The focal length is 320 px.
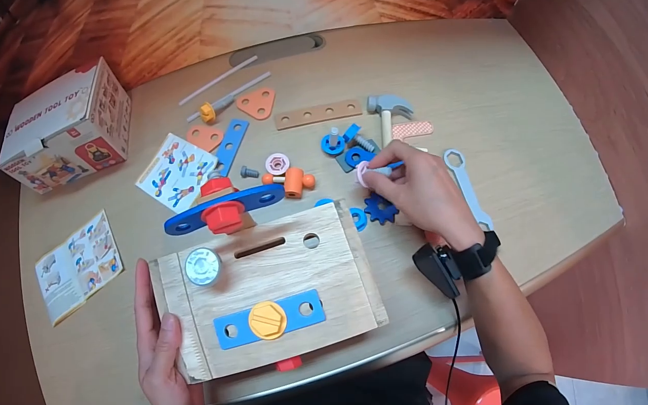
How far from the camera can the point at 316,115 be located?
0.479m

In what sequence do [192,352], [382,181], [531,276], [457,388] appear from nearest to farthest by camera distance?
[192,352] < [382,181] < [531,276] < [457,388]

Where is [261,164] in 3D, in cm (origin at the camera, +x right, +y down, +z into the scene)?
(-8.9, -5.4, 44.3)

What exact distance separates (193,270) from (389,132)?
0.334 m

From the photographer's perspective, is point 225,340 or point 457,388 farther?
point 457,388

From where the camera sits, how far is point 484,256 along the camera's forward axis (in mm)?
295

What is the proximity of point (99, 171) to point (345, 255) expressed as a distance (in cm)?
44.0

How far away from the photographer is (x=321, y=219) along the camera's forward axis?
0.297 meters

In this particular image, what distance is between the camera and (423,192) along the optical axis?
1.051ft

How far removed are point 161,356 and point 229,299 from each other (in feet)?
0.277

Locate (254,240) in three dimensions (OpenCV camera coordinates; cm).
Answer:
(-6.4, 3.5, 28.7)

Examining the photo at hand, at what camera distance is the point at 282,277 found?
0.277 m

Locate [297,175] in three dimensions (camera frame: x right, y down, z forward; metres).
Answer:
(-0.036, -0.037, 0.429)

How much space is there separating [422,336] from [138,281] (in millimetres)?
351

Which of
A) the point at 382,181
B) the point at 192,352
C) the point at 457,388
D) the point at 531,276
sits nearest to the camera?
the point at 192,352

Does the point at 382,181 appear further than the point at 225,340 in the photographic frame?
Yes

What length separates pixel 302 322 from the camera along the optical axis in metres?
0.261

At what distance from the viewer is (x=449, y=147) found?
1.545ft

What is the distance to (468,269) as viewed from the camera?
0.314 meters

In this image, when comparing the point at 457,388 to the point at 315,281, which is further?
the point at 457,388

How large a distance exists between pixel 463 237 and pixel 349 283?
13.1 centimetres

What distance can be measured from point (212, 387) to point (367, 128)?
17.16 inches

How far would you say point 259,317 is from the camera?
24.9 cm
